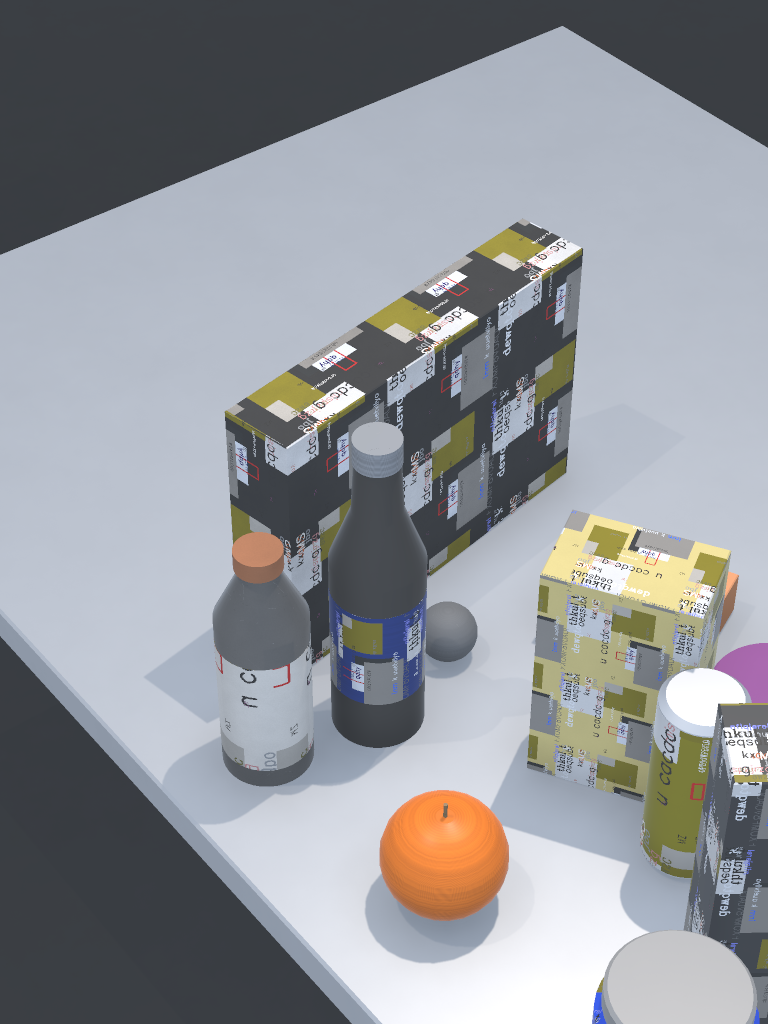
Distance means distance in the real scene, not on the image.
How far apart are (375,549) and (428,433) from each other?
0.15 m

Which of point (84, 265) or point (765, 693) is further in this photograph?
point (84, 265)

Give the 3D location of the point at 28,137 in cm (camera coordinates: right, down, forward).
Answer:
(-51.9, -54.6, 312.6)

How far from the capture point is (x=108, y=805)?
85.96 inches

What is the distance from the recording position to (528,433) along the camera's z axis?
1489 mm

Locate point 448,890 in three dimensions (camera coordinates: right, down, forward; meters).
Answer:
(0.037, 0.215, 1.217)

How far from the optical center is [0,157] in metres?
3.09

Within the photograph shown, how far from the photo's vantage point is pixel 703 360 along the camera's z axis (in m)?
1.66

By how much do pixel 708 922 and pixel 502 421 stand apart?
0.44 metres

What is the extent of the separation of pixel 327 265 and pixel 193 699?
0.49 metres

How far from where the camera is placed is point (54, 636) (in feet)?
4.71

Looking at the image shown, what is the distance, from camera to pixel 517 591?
146.7 centimetres

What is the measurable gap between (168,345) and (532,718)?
1.675 ft

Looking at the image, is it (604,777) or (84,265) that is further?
(84,265)

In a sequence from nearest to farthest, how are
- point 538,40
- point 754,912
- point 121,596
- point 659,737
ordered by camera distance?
1. point 754,912
2. point 659,737
3. point 121,596
4. point 538,40

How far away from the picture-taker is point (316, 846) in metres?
1.30

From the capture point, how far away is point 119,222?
1799 mm
